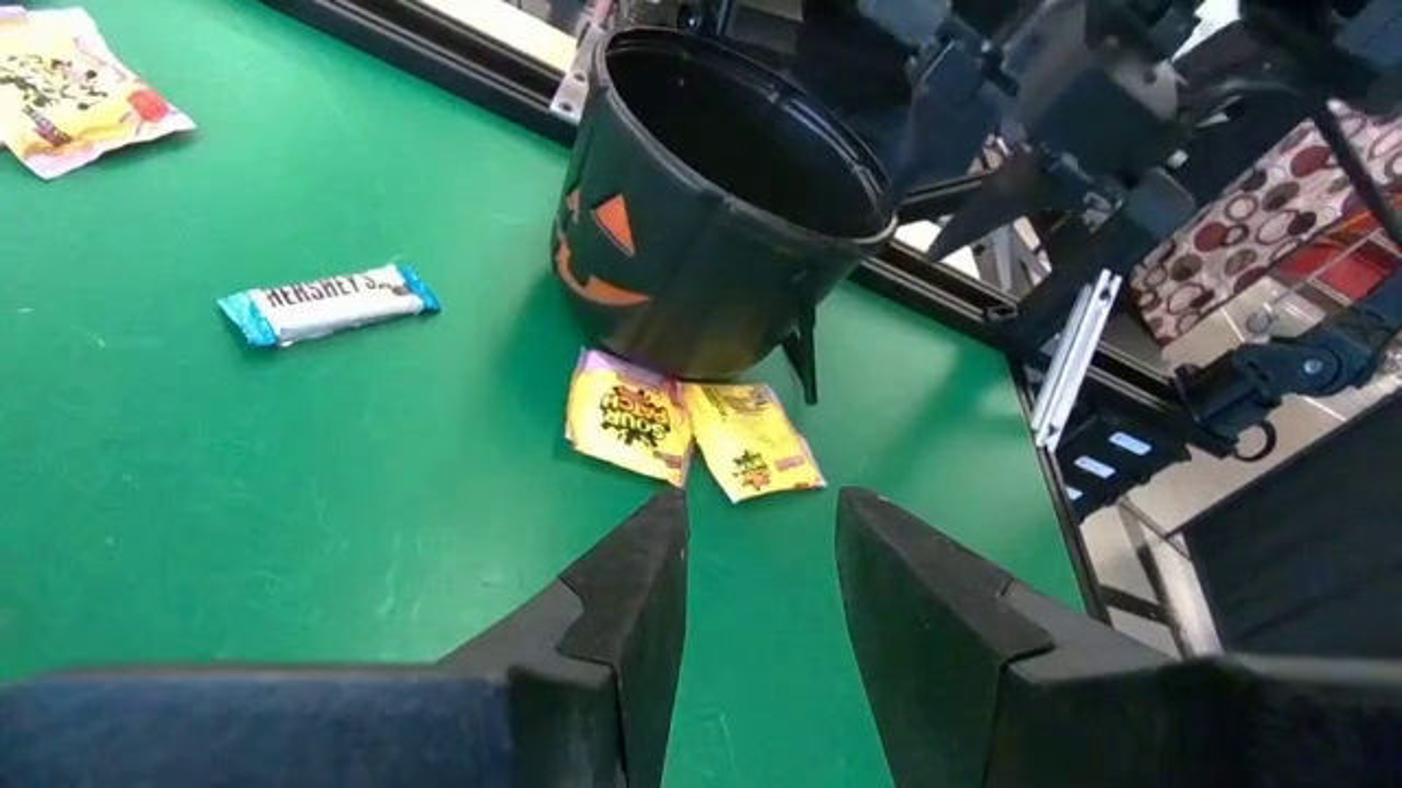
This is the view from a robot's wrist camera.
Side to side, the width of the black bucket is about 18.4 cm.
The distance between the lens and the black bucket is 31.0 cm.
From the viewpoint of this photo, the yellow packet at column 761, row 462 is 40.2 cm away.
